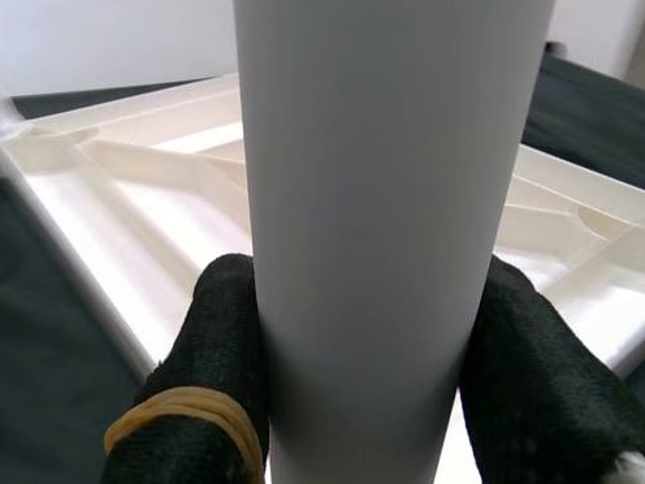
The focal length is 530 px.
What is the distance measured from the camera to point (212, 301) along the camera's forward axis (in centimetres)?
7.8

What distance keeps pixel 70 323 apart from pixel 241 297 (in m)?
0.273

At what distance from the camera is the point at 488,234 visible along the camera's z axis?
67 mm

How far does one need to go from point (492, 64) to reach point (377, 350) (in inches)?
1.41

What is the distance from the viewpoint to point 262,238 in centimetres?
6.9

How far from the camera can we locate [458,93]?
5.6cm

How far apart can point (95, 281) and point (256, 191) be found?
0.942 feet

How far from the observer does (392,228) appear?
0.198 ft

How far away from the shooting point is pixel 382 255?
0.062 metres

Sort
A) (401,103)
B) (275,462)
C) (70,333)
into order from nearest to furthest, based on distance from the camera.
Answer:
(401,103), (275,462), (70,333)

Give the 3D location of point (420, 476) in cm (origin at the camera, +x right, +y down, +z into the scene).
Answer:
(1.6, 3.9, 8.8)

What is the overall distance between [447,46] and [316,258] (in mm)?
27

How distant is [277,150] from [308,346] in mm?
26

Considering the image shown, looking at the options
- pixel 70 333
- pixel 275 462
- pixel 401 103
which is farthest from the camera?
pixel 70 333

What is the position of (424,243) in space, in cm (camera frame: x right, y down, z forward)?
(1.2, 0.0, 6.2)

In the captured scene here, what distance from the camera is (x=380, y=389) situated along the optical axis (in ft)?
0.235

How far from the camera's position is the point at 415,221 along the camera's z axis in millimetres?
60

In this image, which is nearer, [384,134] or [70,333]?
[384,134]

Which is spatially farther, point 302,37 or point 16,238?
point 16,238

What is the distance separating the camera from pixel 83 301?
12.82 inches

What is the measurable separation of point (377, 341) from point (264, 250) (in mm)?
19

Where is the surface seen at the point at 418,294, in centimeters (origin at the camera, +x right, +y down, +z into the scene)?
(1.2, 0.6, 6.5)
